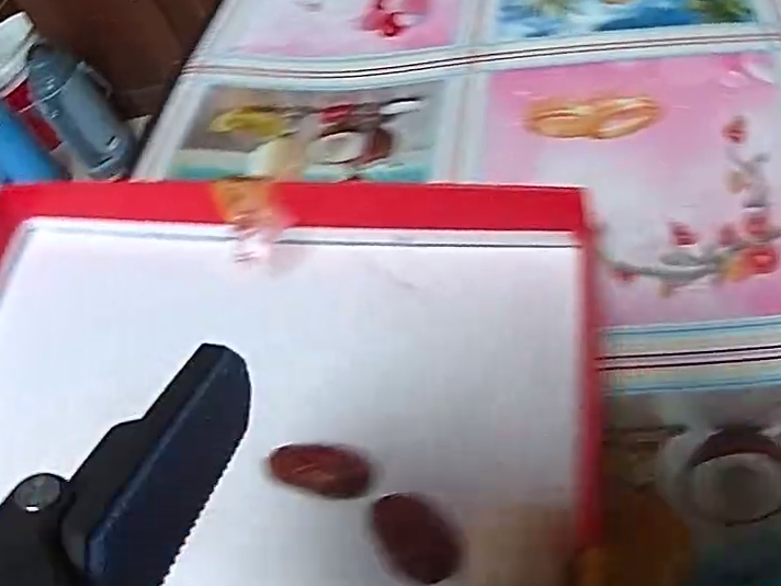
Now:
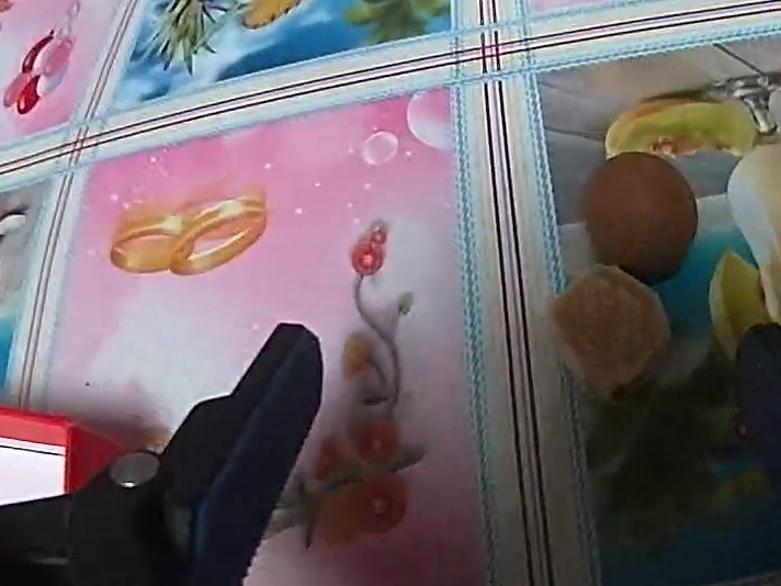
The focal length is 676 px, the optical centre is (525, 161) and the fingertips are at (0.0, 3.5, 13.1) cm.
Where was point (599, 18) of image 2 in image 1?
out of view
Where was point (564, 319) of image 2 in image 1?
out of view
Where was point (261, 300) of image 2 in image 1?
[665, 153]
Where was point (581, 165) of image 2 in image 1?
out of view
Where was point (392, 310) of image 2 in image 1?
[756, 160]
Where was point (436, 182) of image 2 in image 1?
[770, 98]
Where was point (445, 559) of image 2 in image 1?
out of view
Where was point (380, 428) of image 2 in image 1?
[757, 219]
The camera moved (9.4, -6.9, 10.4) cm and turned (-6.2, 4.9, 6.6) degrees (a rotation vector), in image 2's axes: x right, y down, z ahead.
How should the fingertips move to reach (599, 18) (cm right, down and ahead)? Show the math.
Match in image 1: out of view, so can't triangulate
Depth ≈ 18.4 cm
Right of the camera = (x − centre x) × depth ÷ focal length = (599 − 525) × 18.4 ÷ 676 = 2.0 cm
Down from the camera = (y − centre y) × depth ÷ focal length = (18 − 161) × 18.4 ÷ 676 = -3.9 cm
From the fingertips = (right, down, depth) − fingertips = (2.0, -3.9, 18.4) − (0.0, 3.5, 13.1) = (2.0, -7.4, 5.3) cm
Between the fingers? no
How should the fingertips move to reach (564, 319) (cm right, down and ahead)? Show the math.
Match in image 1: out of view, so can't triangulate
Depth ≈ 12.7 cm
Right of the camera = (x − centre x) × depth ÷ focal length = (564 − 525) × 12.7 ÷ 676 = 0.7 cm
Down from the camera = (y − centre y) × depth ÷ focal length = (319 − 161) × 12.7 ÷ 676 = 3.0 cm
From the fingertips = (right, down, depth) − fingertips = (0.7, 3.0, 12.7) − (0.0, 3.5, 13.1) = (0.7, -0.5, -0.4) cm
Between the fingers? yes
